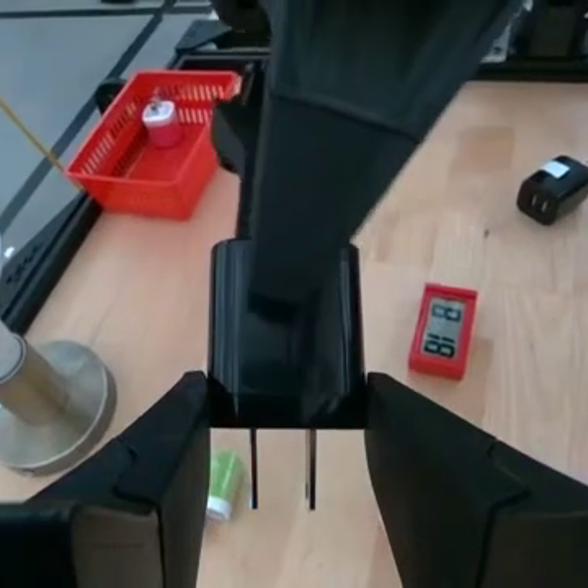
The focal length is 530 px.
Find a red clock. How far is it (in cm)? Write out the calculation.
Position in the image: (440, 335)
Opposite edges: (417, 327), (470, 336)
Size in the image = sqrt((470 - 417)^2 + (336 - 327)^2) = 54 px
Real size: about 3.3 cm
Distance from the camera = focal length * real size / size in the image = 530 * 3.3 / 54 = 32.4 cm
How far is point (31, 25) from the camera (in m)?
2.794
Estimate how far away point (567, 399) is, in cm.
31.6
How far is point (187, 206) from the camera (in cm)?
45.7
